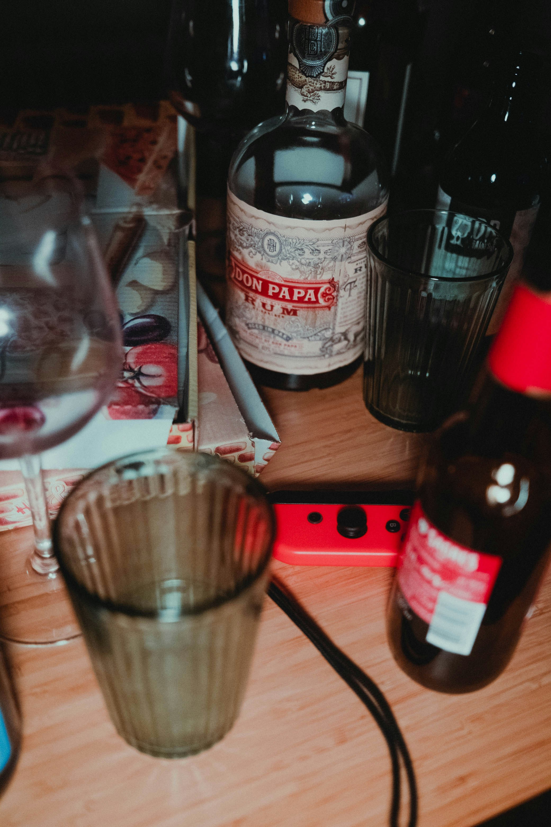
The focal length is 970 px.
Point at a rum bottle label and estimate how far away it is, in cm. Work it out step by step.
Pixel: (296, 288)
Opposite edges: (279, 217), (316, 372)
Size in pixels = sqrt((316 - 279)^2 + (372 - 217)^2) = 159 px
True size: about 8.8 cm
Distance from the camera = focal length * true size / size in pixels = 970 * 8.8 / 159 = 53.7 cm
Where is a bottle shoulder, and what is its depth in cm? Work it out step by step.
Pixel: (309, 168)
Opposite edges: (231, 161), (386, 173)
Size in pixels = sqrt((386 - 231)^2 + (173 - 161)^2) = 155 px
True size: about 9.0 cm
Distance from the camera = focal length * true size / size in pixels = 970 * 9.0 / 155 = 56.3 cm
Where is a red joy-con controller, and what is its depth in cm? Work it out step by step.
Pixel: (339, 526)
Opposite edges: (277, 529), (406, 524)
Size in pixels = sqrt((406 - 277)^2 + (529 - 524)^2) = 129 px
True size: about 6.5 cm
Distance from the camera = focal length * true size / size in pixels = 970 * 6.5 / 129 = 48.9 cm
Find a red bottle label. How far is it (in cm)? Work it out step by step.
Pixel: (445, 584)
Opposite edges: (415, 503), (470, 652)
Size in pixels = sqrt((470 - 415)^2 + (652 - 503)^2) = 159 px
True size: about 6.5 cm
Distance from the camera = focal length * true size / size in pixels = 970 * 6.5 / 159 = 39.7 cm
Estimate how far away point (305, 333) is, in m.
0.544
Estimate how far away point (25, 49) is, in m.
0.719
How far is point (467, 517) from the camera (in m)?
0.389
